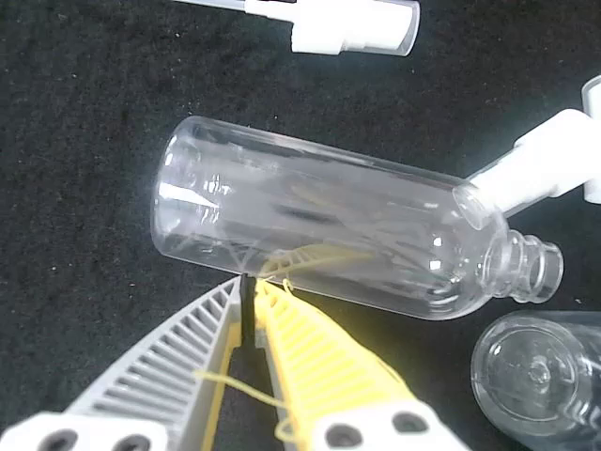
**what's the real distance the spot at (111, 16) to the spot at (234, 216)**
0.117 m

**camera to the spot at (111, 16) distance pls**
0.178 m

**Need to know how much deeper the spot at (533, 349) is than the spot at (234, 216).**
0.022 m

